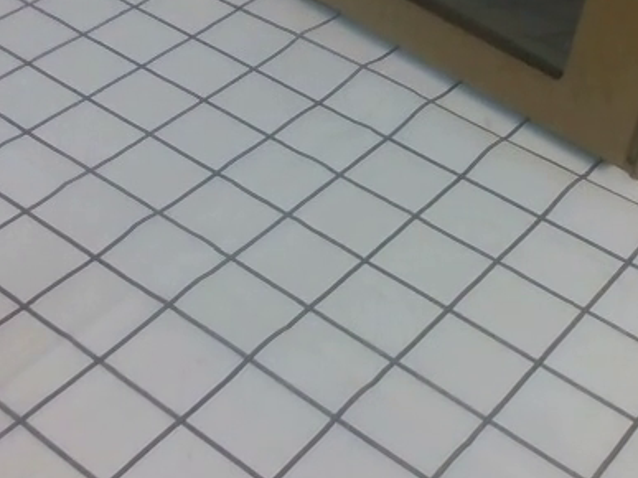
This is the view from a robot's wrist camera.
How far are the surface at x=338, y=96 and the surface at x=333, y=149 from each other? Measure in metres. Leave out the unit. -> 0.047
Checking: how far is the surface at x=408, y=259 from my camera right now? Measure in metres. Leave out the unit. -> 0.465
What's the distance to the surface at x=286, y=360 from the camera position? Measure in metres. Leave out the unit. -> 0.422
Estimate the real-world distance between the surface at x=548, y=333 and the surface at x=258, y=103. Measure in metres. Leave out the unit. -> 0.215
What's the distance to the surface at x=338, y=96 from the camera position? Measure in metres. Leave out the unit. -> 0.559
